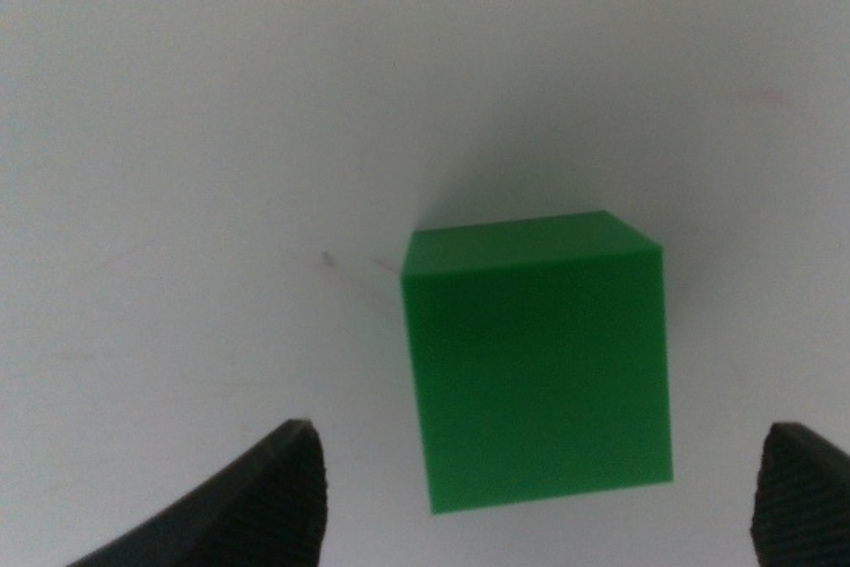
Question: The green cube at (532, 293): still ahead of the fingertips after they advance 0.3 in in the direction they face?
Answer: yep

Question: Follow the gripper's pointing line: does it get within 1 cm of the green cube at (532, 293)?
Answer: nope

